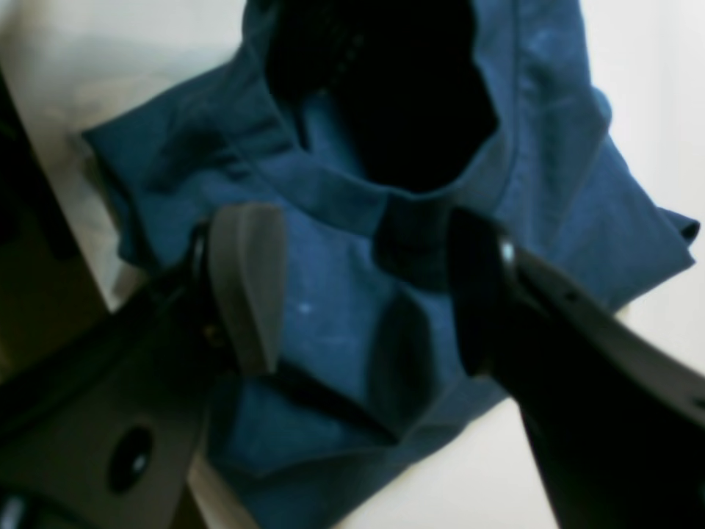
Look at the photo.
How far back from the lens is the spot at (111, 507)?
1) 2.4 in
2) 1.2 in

1

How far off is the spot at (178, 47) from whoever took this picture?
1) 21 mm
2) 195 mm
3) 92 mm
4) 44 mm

2

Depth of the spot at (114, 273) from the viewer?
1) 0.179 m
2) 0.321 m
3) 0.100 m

1

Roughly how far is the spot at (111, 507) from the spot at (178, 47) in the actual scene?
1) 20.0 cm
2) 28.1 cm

1

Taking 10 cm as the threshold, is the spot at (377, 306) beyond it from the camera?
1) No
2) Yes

2

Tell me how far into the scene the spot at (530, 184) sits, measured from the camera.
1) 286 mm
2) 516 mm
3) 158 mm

3

